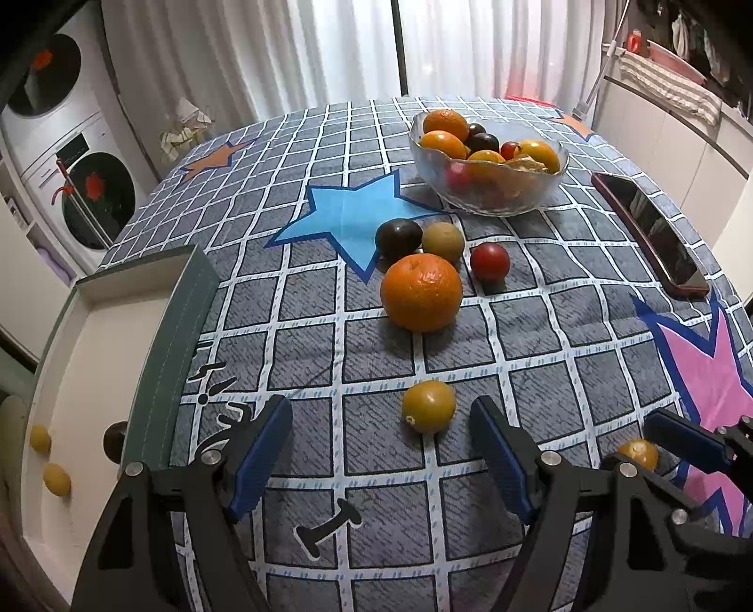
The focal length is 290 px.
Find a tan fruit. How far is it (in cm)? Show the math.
Position in the image: (443, 241)
Opposite edges: (422, 231), (464, 249)
Apparent span = √((464 - 422)² + (249 - 231)²) = 46 px
Physical span ≈ 2.6 cm
Distance from the camera = focal length × physical span / apparent span = 290 × 2.6 / 46 = 16.4 cm
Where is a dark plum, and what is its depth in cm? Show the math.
Position in the image: (398, 237)
Opposite edges: (377, 248), (420, 227)
Apparent span = √((420 - 377)² + (248 - 227)²) = 48 px
Physical span ≈ 2.8 cm
Distance from the camera = focal length × physical span / apparent span = 290 × 2.8 / 48 = 16.9 cm
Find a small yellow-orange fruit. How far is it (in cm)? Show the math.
Position in the image: (428, 406)
Opposite edges: (401, 407), (456, 407)
Apparent span = 456 - 401 = 55 px
Physical span ≈ 2.2 cm
Distance from the camera = focal length × physical span / apparent span = 290 × 2.2 / 55 = 11.6 cm
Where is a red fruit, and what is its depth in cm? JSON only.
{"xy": [490, 261], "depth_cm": 14.8}
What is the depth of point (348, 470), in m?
0.112
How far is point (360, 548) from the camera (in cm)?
9.2
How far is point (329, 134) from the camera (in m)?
0.322
